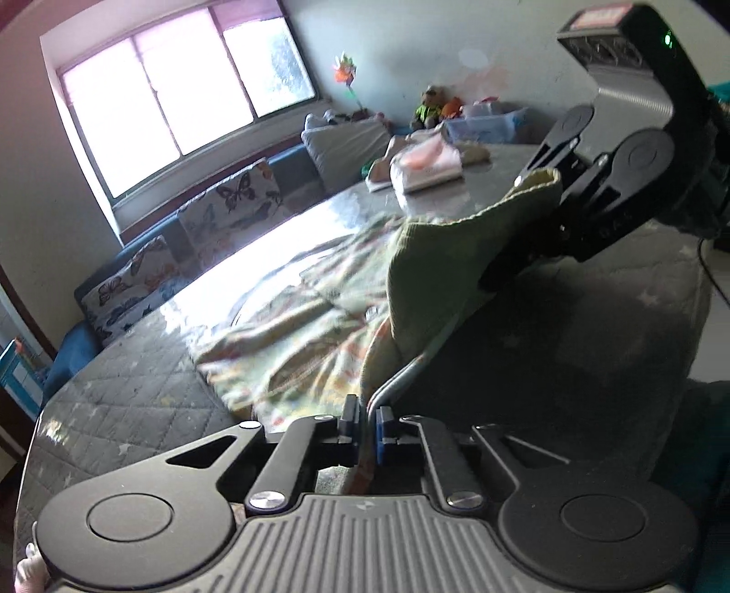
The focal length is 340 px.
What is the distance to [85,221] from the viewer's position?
1.417 m

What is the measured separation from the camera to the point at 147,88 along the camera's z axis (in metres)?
1.826

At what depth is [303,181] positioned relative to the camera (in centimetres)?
201.1

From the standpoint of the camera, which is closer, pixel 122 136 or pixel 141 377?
pixel 141 377

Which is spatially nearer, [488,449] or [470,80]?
[488,449]

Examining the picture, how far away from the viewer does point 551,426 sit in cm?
17.3

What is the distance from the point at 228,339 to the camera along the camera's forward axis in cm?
35.4

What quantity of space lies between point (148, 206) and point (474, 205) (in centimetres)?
251.7

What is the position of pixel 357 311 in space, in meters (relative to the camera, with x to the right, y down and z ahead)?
(-0.010, -0.008, 0.325)

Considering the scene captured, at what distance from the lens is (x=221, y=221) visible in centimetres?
171.6

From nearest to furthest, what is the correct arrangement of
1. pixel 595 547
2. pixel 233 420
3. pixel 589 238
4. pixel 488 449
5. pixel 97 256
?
1. pixel 595 547
2. pixel 488 449
3. pixel 589 238
4. pixel 233 420
5. pixel 97 256

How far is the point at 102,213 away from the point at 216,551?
2.218 meters

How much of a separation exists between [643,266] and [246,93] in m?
3.145

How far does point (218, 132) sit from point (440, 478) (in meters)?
3.090

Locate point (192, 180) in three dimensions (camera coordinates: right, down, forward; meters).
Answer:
(-1.350, -1.081, 2.211)

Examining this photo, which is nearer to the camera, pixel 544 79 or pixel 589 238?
pixel 589 238

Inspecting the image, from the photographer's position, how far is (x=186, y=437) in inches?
10.48

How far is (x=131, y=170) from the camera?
6.674 feet

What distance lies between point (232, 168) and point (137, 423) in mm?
2327

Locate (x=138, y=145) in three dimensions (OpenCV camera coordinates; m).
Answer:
(-1.845, -1.407, 1.990)

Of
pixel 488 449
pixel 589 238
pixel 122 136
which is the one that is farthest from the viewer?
pixel 122 136

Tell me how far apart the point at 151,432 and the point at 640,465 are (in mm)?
410

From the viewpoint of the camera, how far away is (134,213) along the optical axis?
2.012m
